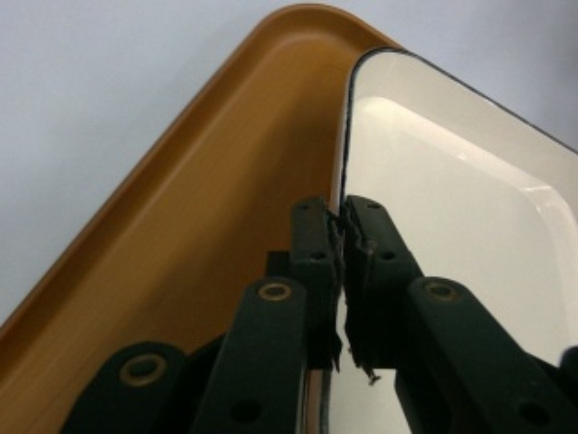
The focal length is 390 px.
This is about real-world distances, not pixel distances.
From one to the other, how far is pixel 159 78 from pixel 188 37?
0.084 ft

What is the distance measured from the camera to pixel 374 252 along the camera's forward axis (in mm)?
81

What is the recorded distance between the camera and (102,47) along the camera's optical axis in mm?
170

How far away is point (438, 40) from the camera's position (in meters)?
0.206

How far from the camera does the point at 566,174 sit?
179 millimetres

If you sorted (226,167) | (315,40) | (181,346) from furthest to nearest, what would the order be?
(315,40) > (226,167) > (181,346)

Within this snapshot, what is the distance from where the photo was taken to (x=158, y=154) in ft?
0.491

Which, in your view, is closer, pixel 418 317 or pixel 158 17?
pixel 418 317

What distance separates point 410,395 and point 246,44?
0.151 m

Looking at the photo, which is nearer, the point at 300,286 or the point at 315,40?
the point at 300,286

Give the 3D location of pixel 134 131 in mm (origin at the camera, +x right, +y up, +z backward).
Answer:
(-63, 35, -163)

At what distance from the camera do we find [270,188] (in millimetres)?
163

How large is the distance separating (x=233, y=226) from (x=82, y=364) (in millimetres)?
70

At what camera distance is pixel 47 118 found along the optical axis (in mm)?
157

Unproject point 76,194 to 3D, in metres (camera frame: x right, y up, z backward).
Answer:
(-0.081, 0.009, -0.152)

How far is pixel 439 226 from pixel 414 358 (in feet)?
0.361

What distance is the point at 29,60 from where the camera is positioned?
0.533 ft

